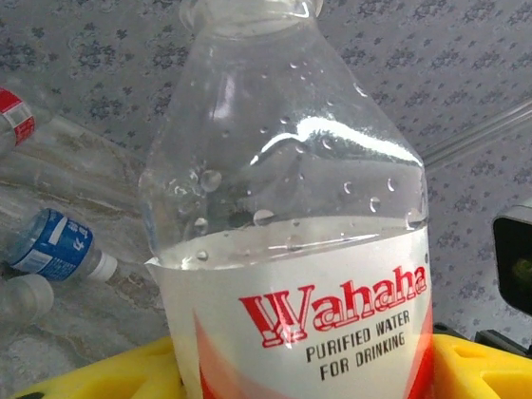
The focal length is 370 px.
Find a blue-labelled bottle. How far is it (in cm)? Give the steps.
Position in the image: (53, 247)
Endpoints: (52, 280), (72, 220)
Span in pixels = sqrt((72 - 52)^2 + (280 - 220)^2) = 63 px
Physical span ≈ 6.1 cm
Distance from the camera = focal length * physical span / span in pixels = 370 * 6.1 / 63 = 35.8 cm
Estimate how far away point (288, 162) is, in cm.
6.7
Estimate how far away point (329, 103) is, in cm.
7.5
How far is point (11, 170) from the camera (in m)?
0.407
